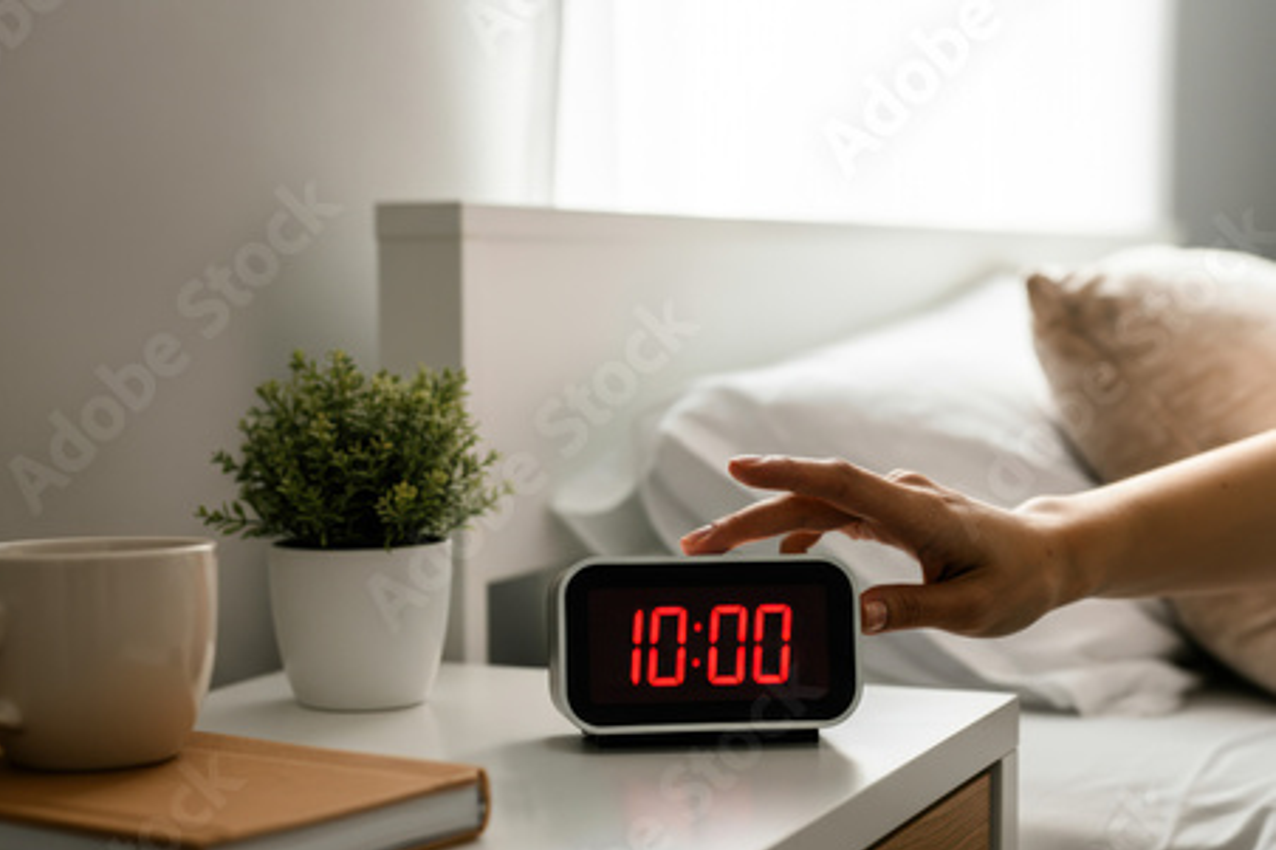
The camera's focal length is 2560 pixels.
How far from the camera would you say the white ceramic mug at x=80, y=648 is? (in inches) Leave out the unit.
42.9
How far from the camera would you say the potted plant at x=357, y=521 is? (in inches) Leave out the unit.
52.8
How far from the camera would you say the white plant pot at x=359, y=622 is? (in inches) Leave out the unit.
52.3
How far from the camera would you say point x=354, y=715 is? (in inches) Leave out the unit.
52.6
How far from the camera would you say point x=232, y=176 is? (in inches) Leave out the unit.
57.7
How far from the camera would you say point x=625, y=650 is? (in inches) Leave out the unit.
48.0
